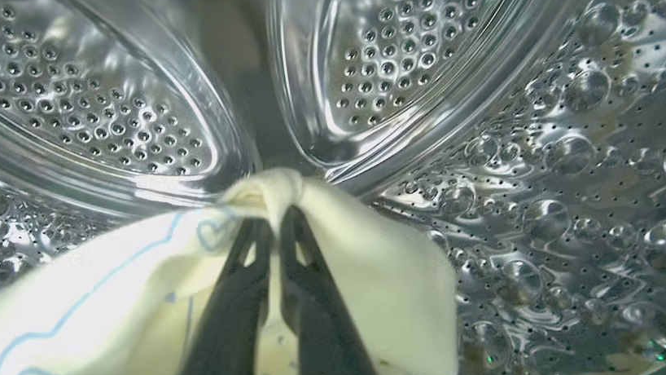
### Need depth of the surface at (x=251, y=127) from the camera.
It's about 340 mm away.

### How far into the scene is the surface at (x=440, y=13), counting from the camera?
Its depth is about 300 mm.

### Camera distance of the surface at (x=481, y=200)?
Estimated at 300 mm.

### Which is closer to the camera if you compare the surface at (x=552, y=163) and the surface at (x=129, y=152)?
The surface at (x=552, y=163) is nearer the lens.

